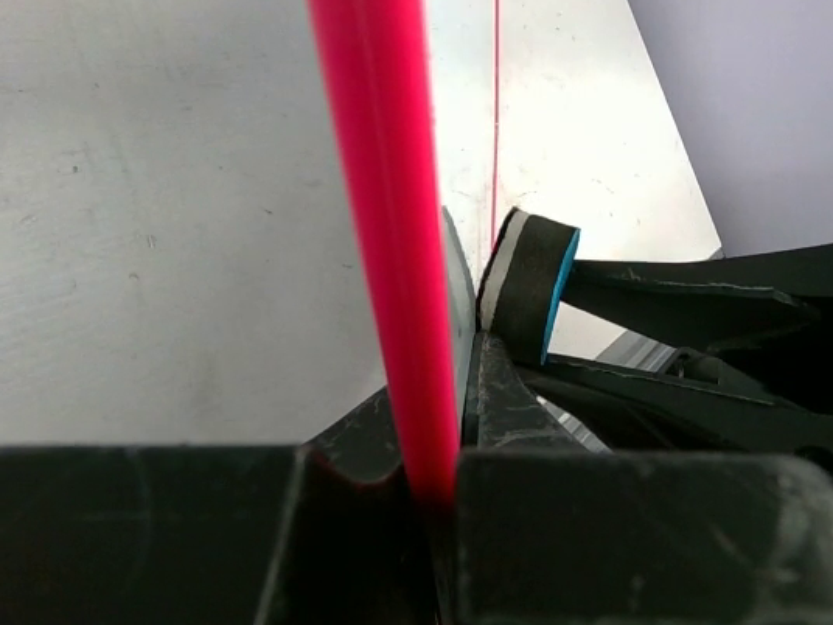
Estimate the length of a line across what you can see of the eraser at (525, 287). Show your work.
Real size ~ 2.0 cm
Endpoints: (483, 276), (560, 297)
Size in pixels = sqrt((560 - 483)**2 + (297 - 276)**2) = 80 px
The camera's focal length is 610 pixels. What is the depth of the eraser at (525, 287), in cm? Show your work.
Depth = focal length * real size / size in pixels = 610 * 2.0 / 80 = 15.2 cm
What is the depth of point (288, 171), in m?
0.360
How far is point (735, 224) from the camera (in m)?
0.834
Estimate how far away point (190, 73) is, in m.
0.329
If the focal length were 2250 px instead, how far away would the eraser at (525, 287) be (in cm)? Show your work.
Depth = focal length * real size / size in pixels = 2250 * 2.0 / 80 = 56.2 cm
